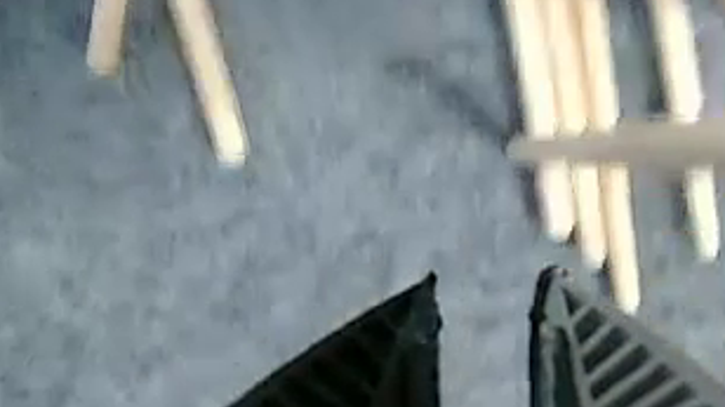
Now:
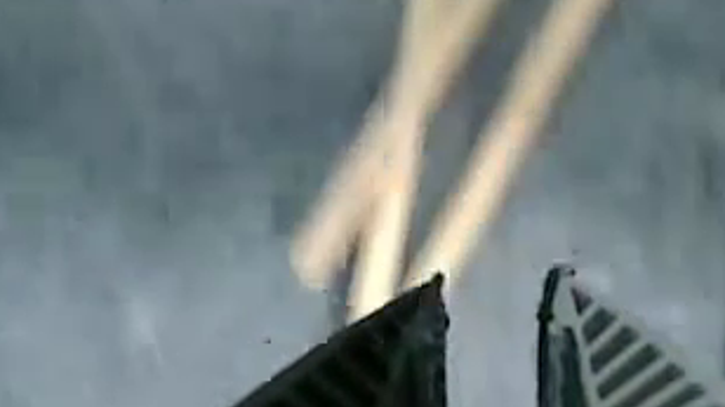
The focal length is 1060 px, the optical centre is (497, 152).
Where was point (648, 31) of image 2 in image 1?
out of view
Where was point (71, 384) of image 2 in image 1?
out of view
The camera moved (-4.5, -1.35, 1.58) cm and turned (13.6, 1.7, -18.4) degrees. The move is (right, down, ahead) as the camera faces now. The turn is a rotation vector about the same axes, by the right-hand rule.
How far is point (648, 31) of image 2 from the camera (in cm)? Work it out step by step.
Match in image 1: out of view, so can't triangulate
Depth by eye ≈ 17.6 cm
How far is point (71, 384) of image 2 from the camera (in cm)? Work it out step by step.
Match in image 1: out of view, so can't triangulate
Depth by eye ≈ 19.0 cm
